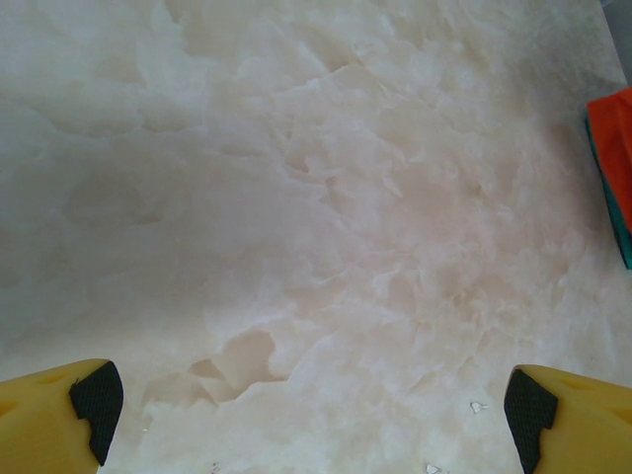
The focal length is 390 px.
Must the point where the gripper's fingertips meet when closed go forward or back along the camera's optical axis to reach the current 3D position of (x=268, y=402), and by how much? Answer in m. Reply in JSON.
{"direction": "forward", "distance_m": 0.084}

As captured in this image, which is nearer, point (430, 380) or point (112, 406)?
point (112, 406)

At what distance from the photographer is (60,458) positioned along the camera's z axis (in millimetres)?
74

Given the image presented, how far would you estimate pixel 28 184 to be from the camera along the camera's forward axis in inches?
5.92

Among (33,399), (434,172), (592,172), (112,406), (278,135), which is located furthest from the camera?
(592,172)

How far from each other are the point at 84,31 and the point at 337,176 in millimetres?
143

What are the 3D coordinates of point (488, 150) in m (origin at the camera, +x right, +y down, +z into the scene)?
(0.145, -0.073, 0.314)

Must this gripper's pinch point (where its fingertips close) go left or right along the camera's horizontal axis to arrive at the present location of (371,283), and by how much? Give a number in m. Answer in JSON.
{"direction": "right", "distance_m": 0.035}

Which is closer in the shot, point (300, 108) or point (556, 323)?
point (300, 108)

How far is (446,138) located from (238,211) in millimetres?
180

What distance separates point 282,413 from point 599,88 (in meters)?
0.532

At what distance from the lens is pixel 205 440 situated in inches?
6.35

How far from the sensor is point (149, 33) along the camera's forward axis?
190 mm

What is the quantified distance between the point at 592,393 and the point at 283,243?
147 mm

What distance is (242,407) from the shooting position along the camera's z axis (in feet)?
0.563

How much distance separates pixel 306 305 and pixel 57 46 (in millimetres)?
163

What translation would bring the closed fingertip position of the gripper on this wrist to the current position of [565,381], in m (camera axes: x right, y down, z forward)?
(0.053, -0.005, -0.013)

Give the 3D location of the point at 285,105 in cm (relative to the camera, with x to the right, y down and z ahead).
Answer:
(-1.4, -7.7, 22.2)

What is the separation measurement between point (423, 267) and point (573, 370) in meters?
0.170

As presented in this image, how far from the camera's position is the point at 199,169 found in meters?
0.187

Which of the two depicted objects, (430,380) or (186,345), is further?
(430,380)

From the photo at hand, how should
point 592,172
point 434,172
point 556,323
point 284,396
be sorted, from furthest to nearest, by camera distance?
point 592,172 → point 556,323 → point 434,172 → point 284,396

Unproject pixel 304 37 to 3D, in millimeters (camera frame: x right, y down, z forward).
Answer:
(-3, -127, 241)

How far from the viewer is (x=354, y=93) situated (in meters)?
0.252

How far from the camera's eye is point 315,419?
18.7 centimetres

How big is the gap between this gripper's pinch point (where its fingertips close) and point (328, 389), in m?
0.109

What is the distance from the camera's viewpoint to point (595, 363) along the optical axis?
0.322 metres
